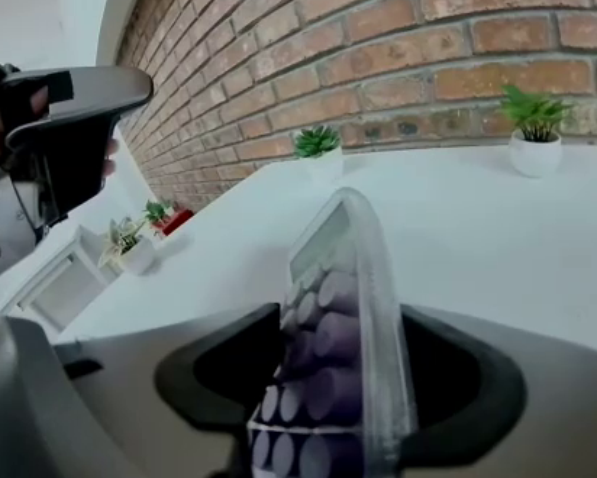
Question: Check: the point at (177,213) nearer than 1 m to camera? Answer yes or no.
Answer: no

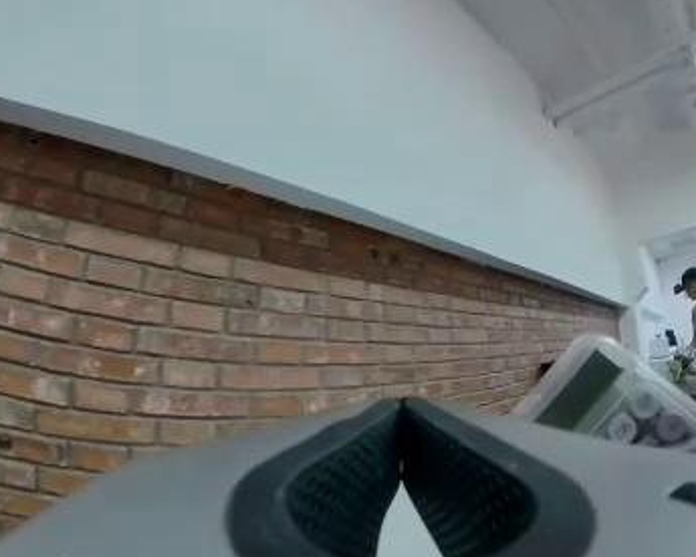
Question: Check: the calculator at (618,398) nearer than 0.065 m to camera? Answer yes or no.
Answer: no

